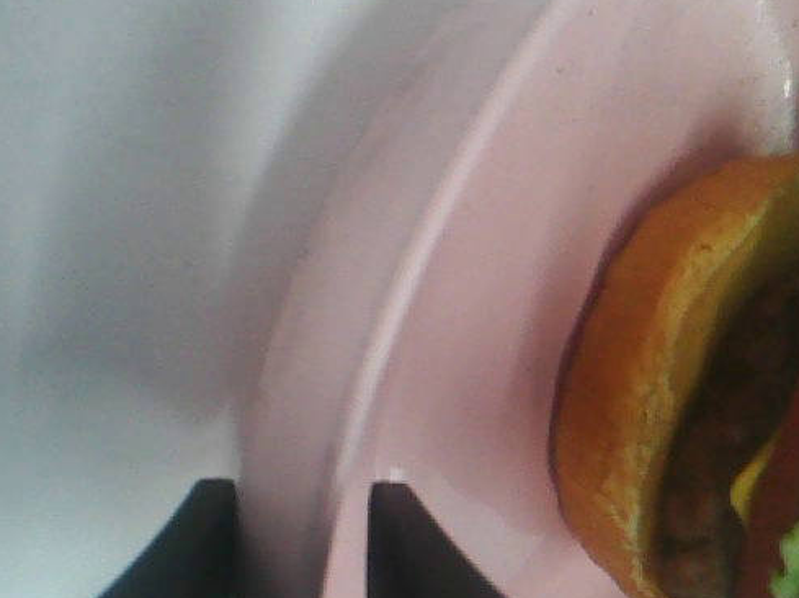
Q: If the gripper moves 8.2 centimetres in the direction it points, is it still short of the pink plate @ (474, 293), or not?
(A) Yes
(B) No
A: B
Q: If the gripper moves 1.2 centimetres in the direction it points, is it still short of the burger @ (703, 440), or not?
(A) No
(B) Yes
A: B
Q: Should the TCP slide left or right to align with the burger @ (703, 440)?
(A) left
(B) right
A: B
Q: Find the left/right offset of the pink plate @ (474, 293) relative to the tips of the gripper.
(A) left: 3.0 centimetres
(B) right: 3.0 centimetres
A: B
